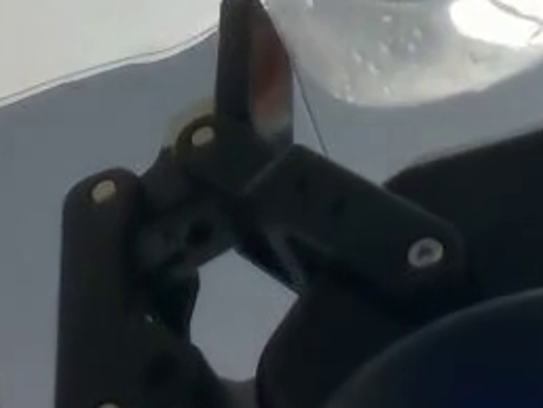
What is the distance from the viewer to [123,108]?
4.333 feet

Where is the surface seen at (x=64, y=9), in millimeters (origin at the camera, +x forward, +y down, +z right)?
(418, -63, -67)

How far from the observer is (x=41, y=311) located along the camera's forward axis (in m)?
1.330

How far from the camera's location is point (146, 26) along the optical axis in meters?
0.565

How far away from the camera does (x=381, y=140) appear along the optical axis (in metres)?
1.247

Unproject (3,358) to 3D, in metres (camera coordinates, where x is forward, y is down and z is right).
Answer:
(1.329, 0.155, -0.270)

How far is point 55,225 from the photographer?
1325 mm

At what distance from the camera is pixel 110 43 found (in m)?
0.582

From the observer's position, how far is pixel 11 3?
36.9cm

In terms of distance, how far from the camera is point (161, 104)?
4.344 ft

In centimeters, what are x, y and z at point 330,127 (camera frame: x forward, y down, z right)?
(123.9, -7.3, 5.7)

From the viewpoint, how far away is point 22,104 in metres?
1.310
